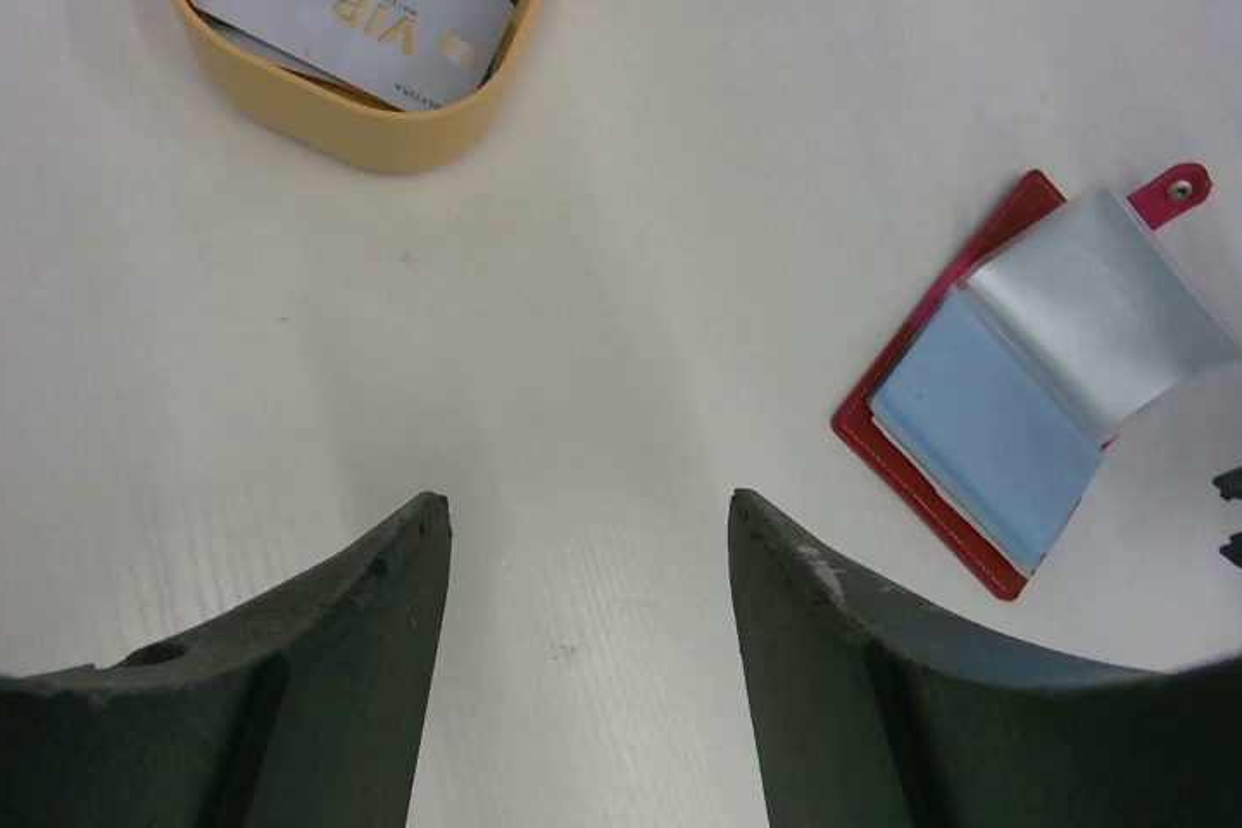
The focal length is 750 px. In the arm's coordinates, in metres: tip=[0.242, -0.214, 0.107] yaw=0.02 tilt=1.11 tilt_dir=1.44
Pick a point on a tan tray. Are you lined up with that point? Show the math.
Tan tray: at (383, 138)
Spot straight below the gripper: (505, 534)
Gap right in the picture ~ -0.044 m
Gap up in the picture ~ 0.115 m
Picture right, in the arm's axes = (cos(yaw), sin(yaw)) = (cos(0.02), sin(0.02)) = (1.000, 0.020)
Picture up, in the arm's axes = (-sin(yaw), cos(yaw)) = (-0.020, 1.000)
Move = gap right * picture right + gap up * picture up = -0.044 * (1.000, 0.020) + 0.115 * (-0.020, 1.000) = (-0.046, 0.114) m
New position = tip + move = (0.242, -0.214) + (-0.046, 0.114) = (0.196, -0.100) m
Distance to move = sqrt((-0.046)**2 + 0.114**2) = 0.123 m
Lined up (within 0.02 m)? 0.123 >= 0.02, so no
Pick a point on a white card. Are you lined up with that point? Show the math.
White card: at (409, 50)
Spot straight below the gripper: (505, 534)
Gap right in the picture ~ -0.038 m
Gap up in the picture ~ 0.151 m
Picture right, in the arm's axes = (cos(yaw), sin(yaw)) = (cos(0.02), sin(0.02)) = (1.000, 0.020)
Picture up, in the arm's axes = (-sin(yaw), cos(yaw)) = (-0.020, 1.000)
Move = gap right * picture right + gap up * picture up = -0.038 * (1.000, 0.020) + 0.151 * (-0.020, 1.000) = (-0.041, 0.150) m
New position = tip + move = (0.242, -0.214) + (-0.041, 0.150) = (0.201, -0.064) m
Distance to move = sqrt((-0.041)**2 + 0.150**2) = 0.156 m
Lined up (within 0.02 m)? 0.156 >= 0.02, so no
